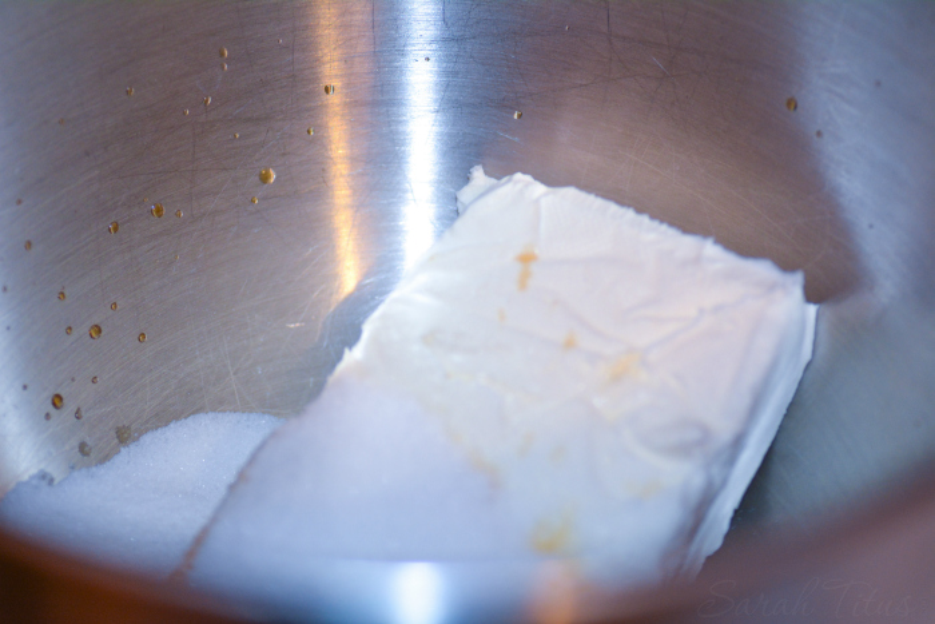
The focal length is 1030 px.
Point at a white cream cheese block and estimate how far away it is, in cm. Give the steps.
Location: (533, 402)
Edges: (197, 552), (811, 306)
Apparent span = sqrt((811 - 197)^2 + (552 - 306)^2) = 661 px
Real span ≈ 10.0 cm
Distance = focal length * real span / apparent span = 1030 * 10.0 / 661 = 15.6 cm
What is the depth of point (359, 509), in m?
0.15
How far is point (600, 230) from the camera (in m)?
0.17
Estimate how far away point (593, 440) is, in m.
0.15
